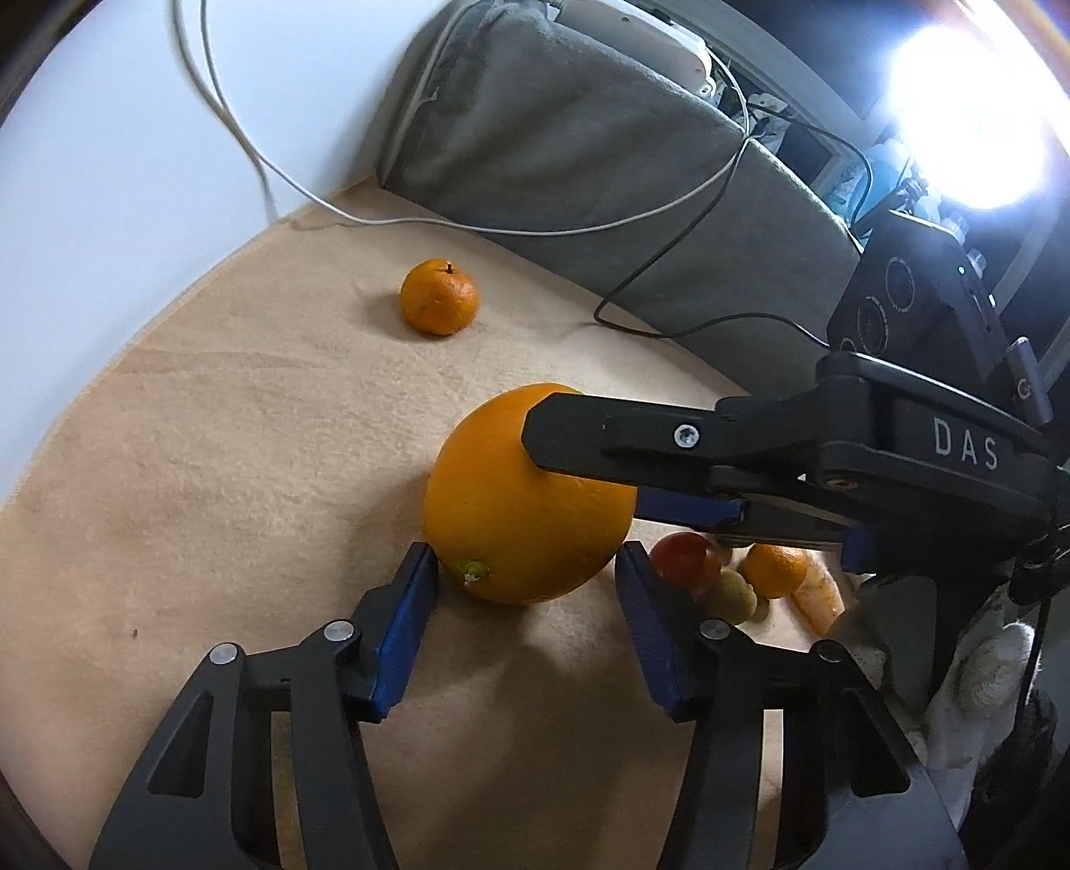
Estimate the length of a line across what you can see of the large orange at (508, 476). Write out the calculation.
Actual size ≈ 5.5 cm
Endpoints: (471, 412), (574, 589)
Apparent size = √((574 − 471)² + (589 − 412)²) = 205 px
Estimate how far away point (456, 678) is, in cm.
10.6
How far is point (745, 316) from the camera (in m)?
0.308
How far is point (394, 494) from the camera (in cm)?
13.5
